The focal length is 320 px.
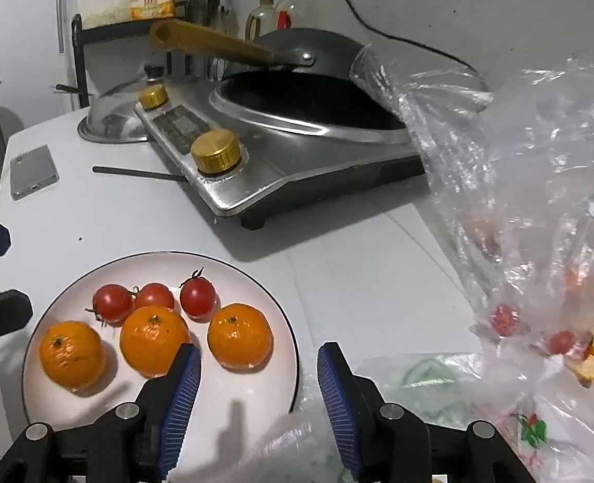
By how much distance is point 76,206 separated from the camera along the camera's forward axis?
308 millimetres

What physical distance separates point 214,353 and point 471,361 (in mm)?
166

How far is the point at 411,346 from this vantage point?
232mm

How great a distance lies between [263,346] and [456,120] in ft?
1.12

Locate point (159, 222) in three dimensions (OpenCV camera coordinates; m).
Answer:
(-0.139, -0.021, 0.302)

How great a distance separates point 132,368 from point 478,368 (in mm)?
220

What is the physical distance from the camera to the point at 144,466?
0.05 meters

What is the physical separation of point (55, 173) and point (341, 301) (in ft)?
1.35

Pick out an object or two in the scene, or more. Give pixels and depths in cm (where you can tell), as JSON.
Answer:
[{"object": "plastic bag", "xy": [548, 218]}, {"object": "plate", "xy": [216, 411], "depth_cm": 16.6}]

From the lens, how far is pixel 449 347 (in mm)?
235

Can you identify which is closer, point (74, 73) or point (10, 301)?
point (10, 301)

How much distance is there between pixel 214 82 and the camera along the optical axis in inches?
17.46

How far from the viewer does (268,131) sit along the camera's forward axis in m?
0.30

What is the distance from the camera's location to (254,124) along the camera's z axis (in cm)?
31.5

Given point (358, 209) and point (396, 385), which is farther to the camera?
point (358, 209)

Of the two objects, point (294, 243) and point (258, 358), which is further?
point (294, 243)

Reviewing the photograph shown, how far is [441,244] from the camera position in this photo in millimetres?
338

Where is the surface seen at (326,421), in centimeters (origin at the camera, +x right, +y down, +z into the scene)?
(1.5, 7.9, 12.6)
